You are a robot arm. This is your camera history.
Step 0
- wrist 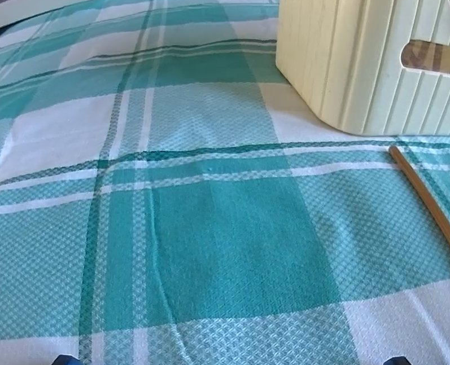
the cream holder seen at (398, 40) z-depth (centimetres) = 16
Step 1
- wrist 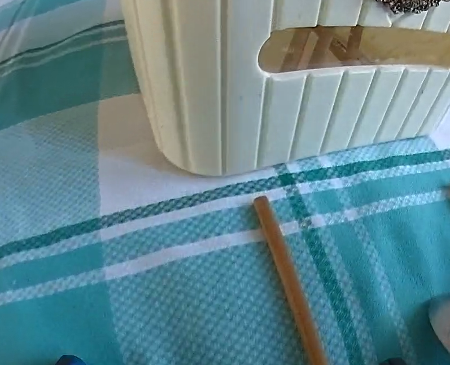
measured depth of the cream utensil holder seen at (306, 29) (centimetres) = 10
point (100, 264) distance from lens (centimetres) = 12
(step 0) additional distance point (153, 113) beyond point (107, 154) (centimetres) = 3
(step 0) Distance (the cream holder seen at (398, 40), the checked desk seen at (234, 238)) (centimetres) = 13
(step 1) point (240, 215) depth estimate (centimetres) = 13
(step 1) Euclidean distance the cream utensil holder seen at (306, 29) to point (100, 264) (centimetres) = 11
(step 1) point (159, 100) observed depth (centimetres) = 12
